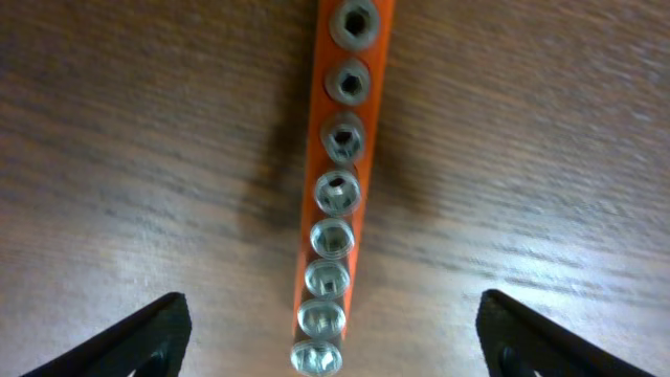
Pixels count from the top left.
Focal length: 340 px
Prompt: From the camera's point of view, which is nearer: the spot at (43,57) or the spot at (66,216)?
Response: The spot at (43,57)

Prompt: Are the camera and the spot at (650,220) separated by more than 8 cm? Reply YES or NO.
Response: YES

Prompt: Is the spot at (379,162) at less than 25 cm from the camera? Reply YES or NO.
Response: YES

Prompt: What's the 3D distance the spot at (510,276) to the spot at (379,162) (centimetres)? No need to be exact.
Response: Around 6 cm

